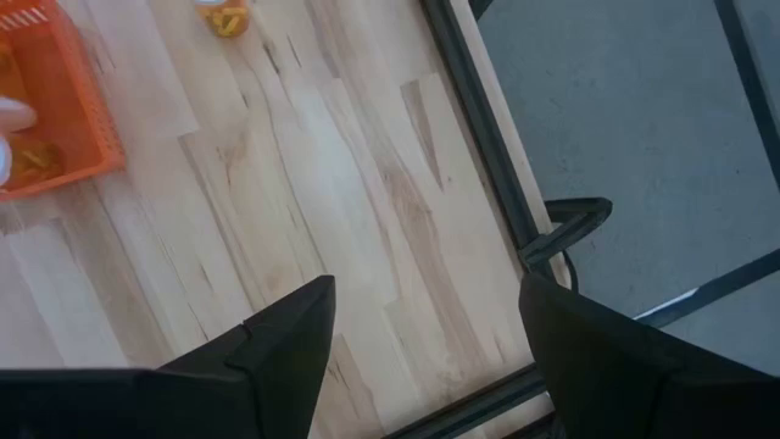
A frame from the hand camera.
Robot self-check: advance 60 centimeters in gripper direction; still short of the basket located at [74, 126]? Answer: No
To point my fingers straight at the basket, up or down in my image? Answer: up
Test item: indicate whether the basket is located left or right of the gripper. Answer: left
